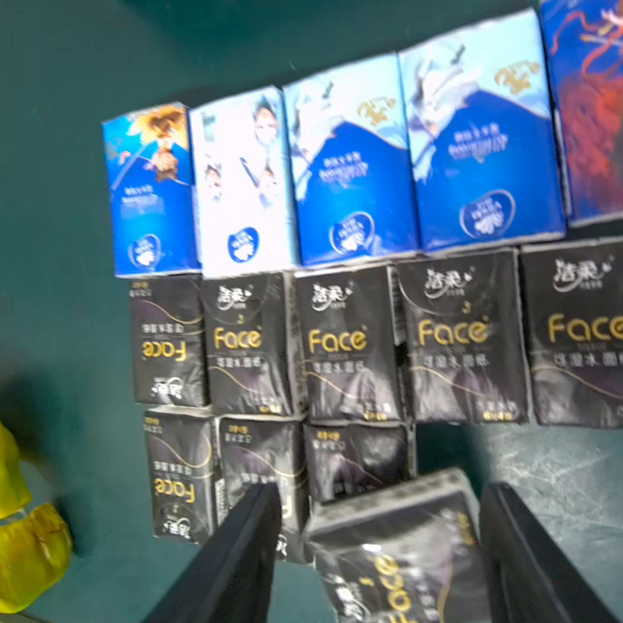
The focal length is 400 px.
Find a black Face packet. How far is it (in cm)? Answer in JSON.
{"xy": [164, 297], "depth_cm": 20.2}
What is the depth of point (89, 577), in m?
0.256
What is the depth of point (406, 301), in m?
0.163
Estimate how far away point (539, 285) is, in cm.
15.1
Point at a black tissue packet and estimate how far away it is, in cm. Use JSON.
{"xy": [188, 506], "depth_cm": 19.9}
